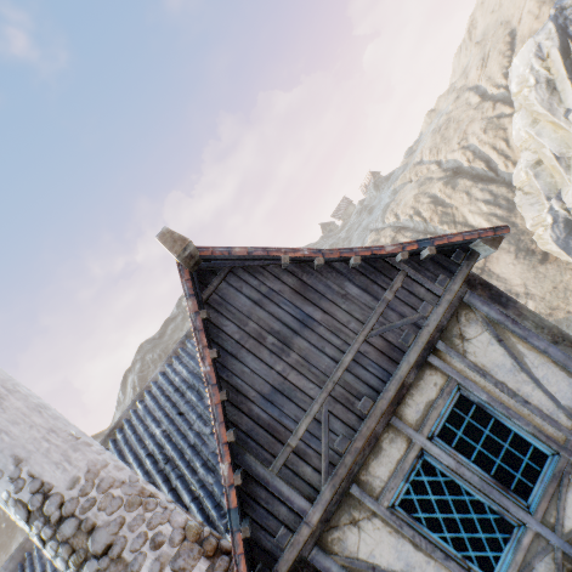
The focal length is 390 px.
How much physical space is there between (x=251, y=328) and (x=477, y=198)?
118 ft

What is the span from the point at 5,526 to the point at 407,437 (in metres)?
106

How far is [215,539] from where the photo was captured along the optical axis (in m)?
4.24

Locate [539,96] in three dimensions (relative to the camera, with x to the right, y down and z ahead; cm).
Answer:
(1769, -1323, 2604)

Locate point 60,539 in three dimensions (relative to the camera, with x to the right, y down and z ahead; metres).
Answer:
(-2.13, 2.38, 3.86)

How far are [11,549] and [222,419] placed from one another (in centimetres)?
10065

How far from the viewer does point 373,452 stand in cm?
456

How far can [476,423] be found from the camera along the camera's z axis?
4.64 meters

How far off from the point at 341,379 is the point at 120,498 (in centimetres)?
258

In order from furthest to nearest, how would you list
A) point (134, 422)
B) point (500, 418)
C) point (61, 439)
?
point (134, 422)
point (500, 418)
point (61, 439)

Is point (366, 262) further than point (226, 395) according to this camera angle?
Yes

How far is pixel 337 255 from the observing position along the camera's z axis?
4598 millimetres

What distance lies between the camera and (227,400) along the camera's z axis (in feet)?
14.8

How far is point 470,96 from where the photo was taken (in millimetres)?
46206

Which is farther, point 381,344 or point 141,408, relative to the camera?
point 141,408

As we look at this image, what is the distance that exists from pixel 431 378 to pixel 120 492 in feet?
11.9

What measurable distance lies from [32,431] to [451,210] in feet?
129

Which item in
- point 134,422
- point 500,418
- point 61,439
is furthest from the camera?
point 134,422

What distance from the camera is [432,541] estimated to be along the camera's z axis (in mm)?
4389

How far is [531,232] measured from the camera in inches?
1133

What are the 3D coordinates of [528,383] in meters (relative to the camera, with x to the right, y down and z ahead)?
(2.92, 1.15, 4.74)

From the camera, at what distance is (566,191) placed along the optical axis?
25.5 metres

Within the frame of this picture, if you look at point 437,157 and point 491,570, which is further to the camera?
point 437,157
